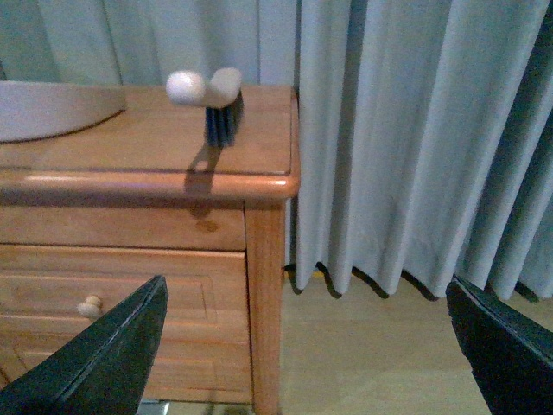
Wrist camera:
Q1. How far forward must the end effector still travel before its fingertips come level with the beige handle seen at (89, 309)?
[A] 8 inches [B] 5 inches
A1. A

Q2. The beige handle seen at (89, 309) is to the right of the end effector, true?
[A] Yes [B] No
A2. B

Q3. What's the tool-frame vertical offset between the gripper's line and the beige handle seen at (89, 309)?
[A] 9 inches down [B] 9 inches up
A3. A

